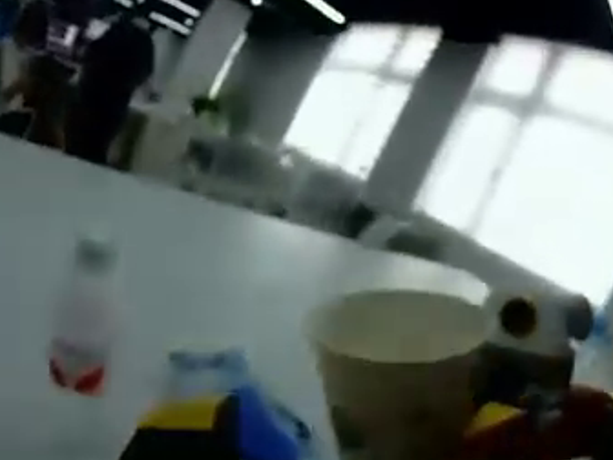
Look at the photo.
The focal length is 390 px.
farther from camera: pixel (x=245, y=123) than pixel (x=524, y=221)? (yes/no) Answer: yes
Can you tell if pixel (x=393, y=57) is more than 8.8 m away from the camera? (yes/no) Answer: no
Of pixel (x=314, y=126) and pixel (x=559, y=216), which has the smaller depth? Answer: pixel (x=559, y=216)
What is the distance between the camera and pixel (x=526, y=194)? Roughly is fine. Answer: 2.4 m
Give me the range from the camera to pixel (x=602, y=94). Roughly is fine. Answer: 2.0 m
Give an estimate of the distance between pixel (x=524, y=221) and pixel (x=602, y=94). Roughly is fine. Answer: 1.1 m
